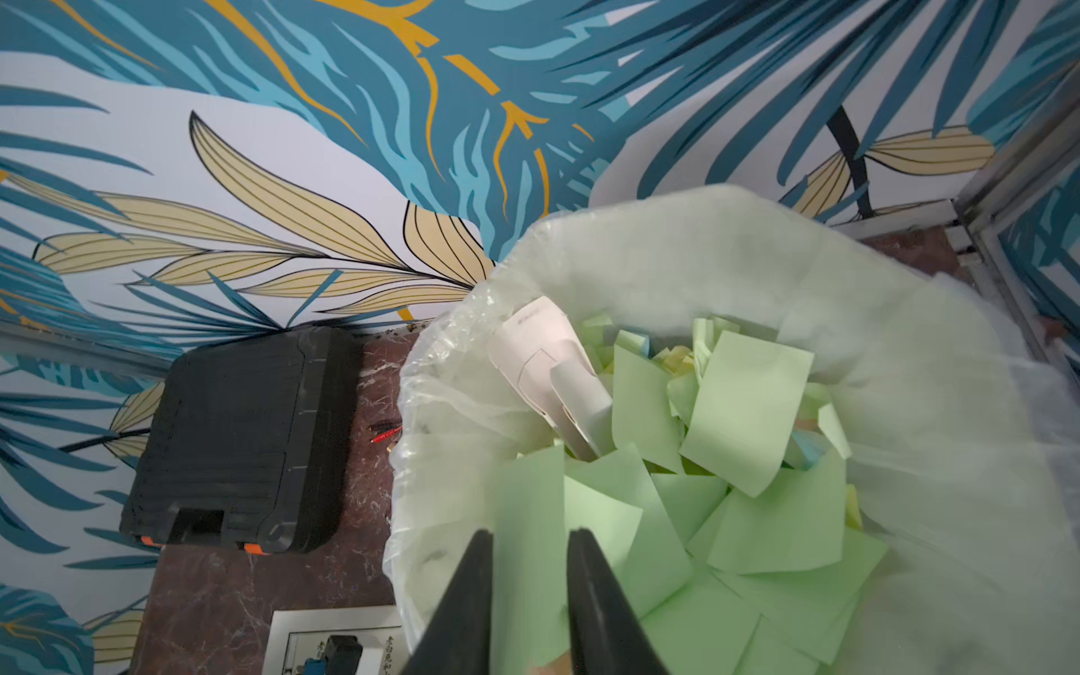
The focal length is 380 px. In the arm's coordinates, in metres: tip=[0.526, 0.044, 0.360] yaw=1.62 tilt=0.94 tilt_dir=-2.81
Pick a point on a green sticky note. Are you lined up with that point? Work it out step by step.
Green sticky note: at (755, 373)
Going straight down, the gripper lands at: (606, 532)
Error right in the image ≈ 0.081 m
Error up in the image ≈ 0.072 m
Image right, in the arm's axes = (cos(yaw), sin(yaw)) = (cos(1.62), sin(1.62)) = (-0.049, 0.999)
Image up, in the arm's axes = (-sin(yaw), cos(yaw)) = (-0.999, -0.049)
Move = error right × image right + error up × image up = 0.081 × (-0.049, 0.999) + 0.072 × (-0.999, -0.049) = (-0.076, 0.077) m
New position = tip + move = (0.526, 0.044) + (-0.076, 0.077) = (0.450, 0.121) m
Distance to move = √((-0.076)² + 0.077²) = 0.108 m
Lined up (within 0.02 m)? 0.108 ≥ 0.02, so no
